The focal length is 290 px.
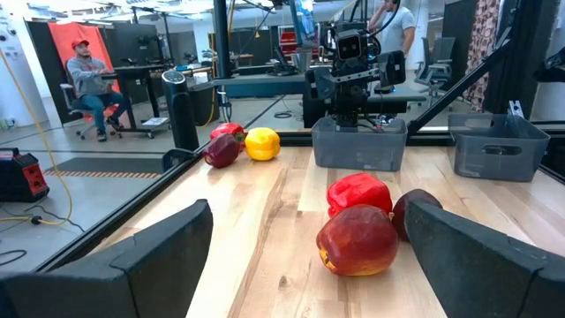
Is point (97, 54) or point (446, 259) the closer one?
point (446, 259)

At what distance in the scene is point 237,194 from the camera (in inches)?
20.95

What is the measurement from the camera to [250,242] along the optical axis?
15.62 inches

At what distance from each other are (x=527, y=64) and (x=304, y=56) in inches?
29.44

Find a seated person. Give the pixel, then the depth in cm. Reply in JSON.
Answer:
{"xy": [88, 75], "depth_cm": 379.4}

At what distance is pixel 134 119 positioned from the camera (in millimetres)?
4286

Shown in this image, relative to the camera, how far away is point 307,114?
1103 millimetres

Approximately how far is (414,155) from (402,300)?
43.7 centimetres

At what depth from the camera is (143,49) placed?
13.584 ft

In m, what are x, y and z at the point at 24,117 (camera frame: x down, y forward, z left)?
(-0.686, 4.287, 3.952)

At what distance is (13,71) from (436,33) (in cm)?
619.7

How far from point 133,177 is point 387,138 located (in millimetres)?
2915

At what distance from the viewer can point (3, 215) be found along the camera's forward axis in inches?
92.06

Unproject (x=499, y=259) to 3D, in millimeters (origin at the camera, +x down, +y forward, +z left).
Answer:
(22, 65, -49)

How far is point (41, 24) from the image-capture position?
12.884 ft

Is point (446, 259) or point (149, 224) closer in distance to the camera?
point (446, 259)

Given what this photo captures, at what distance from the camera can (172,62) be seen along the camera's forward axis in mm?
4387
